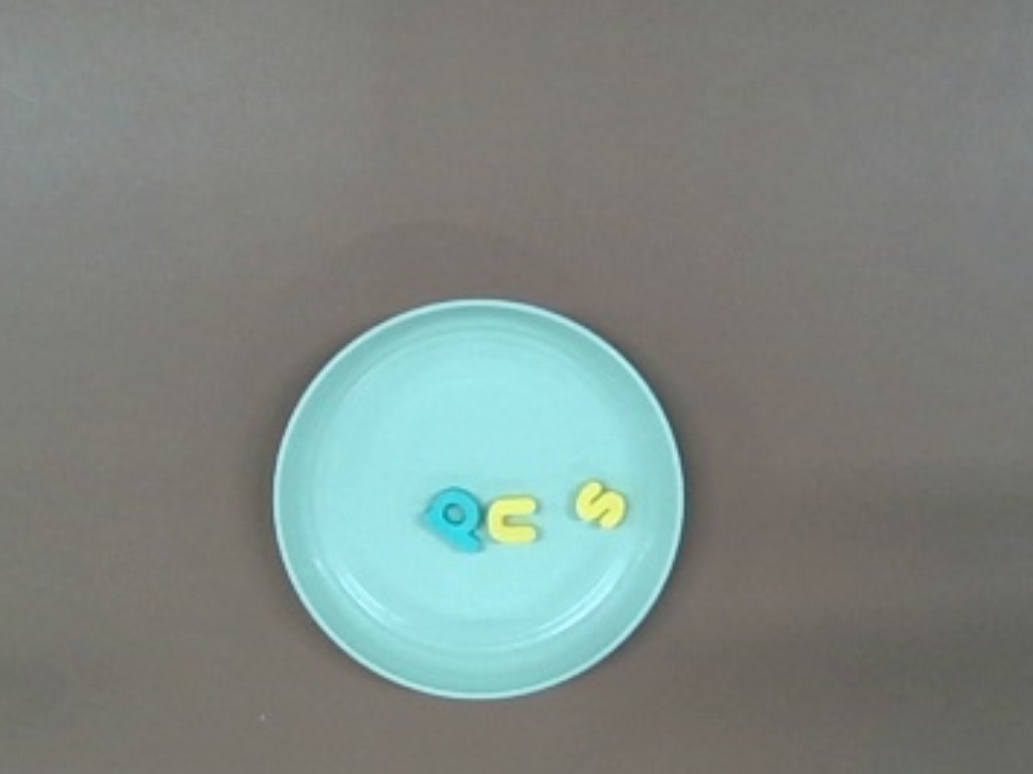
### Find the distance between the blue plate seen at (469,408) and the camera. Answer in m. Reply in plain English.
0.556 m from the camera.

### Planning a pinch grasp on the blue plate seen at (469,408): how wide is it? Answer in m. Reply in plain English.
Just about 0.198 m.

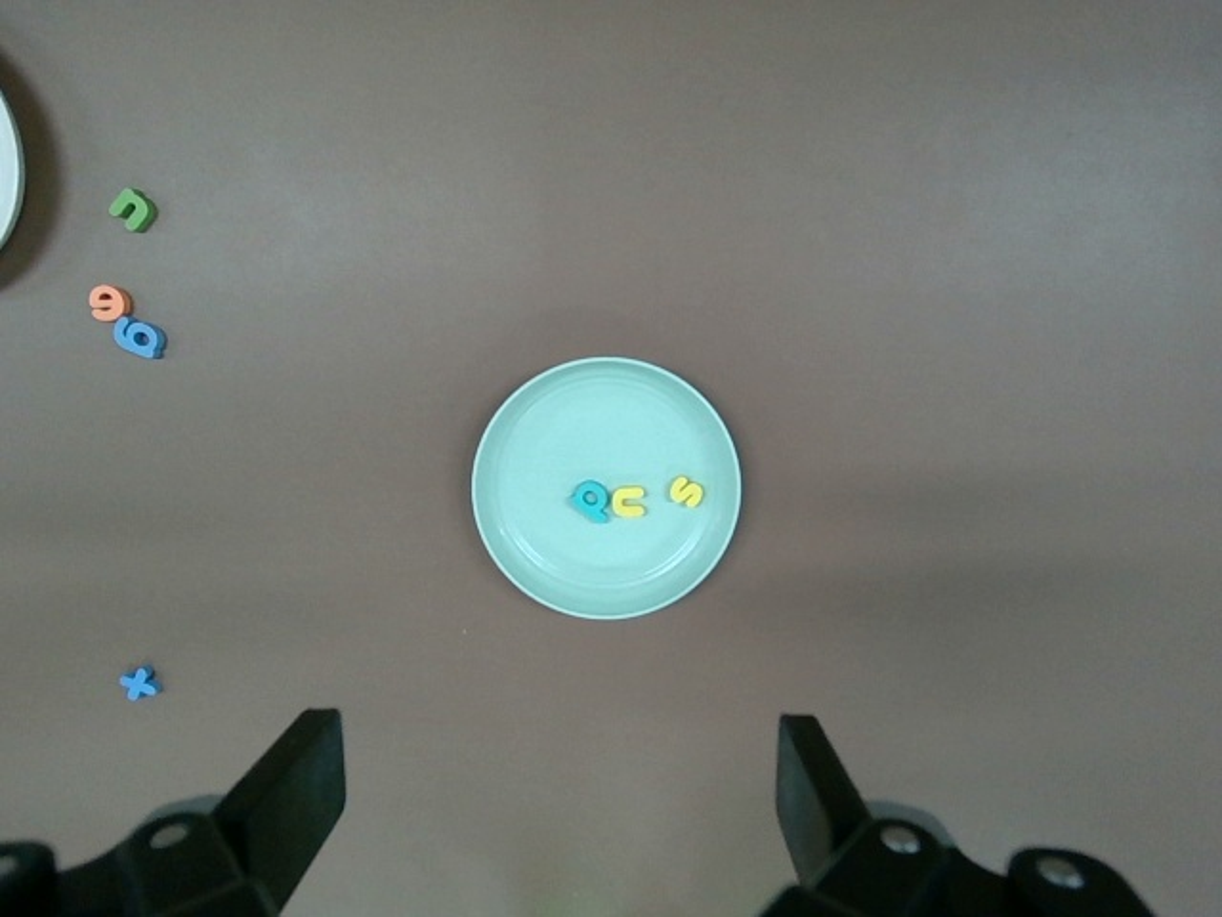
### Find the distance between the blue plate seen at (600,430) and the camera. Answer in m. Reply in plain English.
0.557 m from the camera.

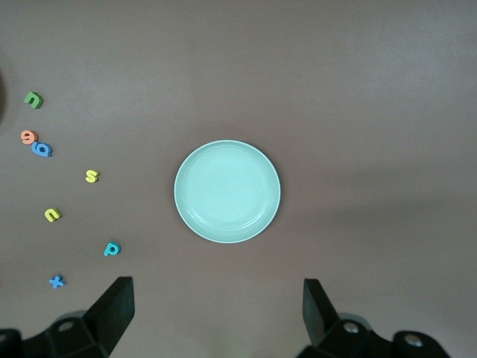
### Find the distance between the blue plate and the camera. Answer in m. Reply in plain English.
0.555 m from the camera.

